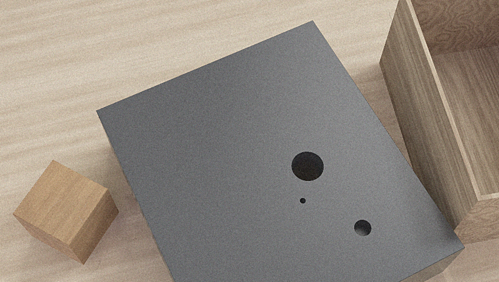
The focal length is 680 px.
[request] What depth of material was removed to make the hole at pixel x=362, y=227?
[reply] 11 mm.
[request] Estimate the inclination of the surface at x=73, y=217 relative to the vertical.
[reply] 90 deg.
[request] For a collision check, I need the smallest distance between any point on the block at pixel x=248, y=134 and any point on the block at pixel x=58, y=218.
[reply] 16 mm.
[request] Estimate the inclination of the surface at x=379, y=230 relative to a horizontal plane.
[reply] 0 deg.
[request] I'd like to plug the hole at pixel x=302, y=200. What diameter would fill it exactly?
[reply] 4 mm.
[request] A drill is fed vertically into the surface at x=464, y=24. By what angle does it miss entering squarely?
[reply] 90 deg.
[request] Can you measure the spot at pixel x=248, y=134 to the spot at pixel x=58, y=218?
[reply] 151 mm.
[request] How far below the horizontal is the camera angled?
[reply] 63 deg.
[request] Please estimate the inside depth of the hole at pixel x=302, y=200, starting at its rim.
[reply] 6 mm.
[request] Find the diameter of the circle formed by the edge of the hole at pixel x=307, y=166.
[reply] 24 mm.
